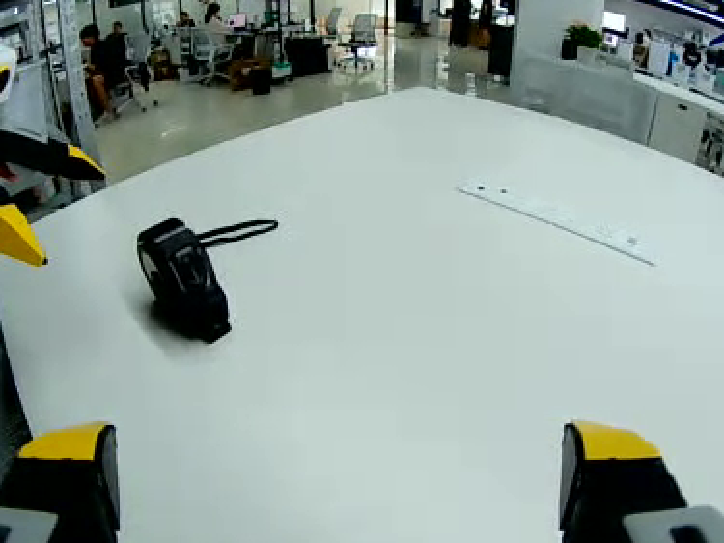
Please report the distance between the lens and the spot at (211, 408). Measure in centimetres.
about 27.1 centimetres

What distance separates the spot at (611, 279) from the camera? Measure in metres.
about 0.395 metres

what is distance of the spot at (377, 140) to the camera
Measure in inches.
about 28.6 inches

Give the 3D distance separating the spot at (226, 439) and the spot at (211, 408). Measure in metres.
about 0.030 metres

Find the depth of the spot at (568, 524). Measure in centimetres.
about 7.6 centimetres

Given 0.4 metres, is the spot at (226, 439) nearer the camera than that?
yes

